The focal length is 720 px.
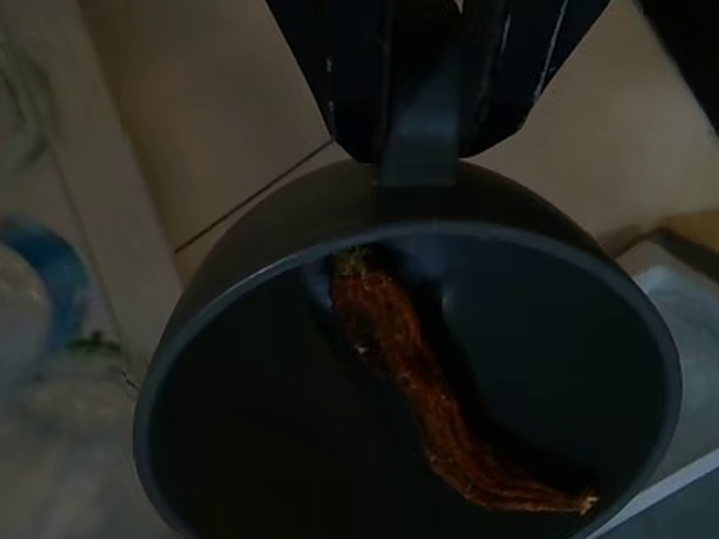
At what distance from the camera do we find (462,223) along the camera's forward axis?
0.305ft

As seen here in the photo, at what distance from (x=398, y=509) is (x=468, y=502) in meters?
0.02

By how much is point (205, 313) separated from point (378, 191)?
31 millimetres

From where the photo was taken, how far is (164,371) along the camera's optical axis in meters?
0.12

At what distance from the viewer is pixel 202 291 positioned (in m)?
0.11

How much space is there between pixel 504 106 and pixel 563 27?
13 millimetres

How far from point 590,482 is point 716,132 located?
0.65 meters

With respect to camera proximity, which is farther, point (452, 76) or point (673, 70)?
point (673, 70)

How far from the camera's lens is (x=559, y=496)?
165 mm

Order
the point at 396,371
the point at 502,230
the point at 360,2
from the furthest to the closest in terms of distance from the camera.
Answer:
1. the point at 396,371
2. the point at 502,230
3. the point at 360,2

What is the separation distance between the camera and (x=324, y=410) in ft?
0.63

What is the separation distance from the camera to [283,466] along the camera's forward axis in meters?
0.18

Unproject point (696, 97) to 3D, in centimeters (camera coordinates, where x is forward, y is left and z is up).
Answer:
(69.6, -33.4, 17.0)

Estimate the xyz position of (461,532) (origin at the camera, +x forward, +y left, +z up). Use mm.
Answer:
(183, -25, -66)

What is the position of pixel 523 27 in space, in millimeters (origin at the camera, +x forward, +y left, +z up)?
(74, -17, 26)

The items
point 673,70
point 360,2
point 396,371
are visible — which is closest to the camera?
point 360,2

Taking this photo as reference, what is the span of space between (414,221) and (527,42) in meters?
0.03

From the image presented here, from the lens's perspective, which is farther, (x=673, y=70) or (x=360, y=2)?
(x=673, y=70)

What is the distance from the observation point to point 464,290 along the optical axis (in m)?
0.19

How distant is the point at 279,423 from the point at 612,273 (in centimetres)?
10.8

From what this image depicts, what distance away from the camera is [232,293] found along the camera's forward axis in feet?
0.34

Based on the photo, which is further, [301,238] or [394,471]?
[394,471]

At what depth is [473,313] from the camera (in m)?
0.19
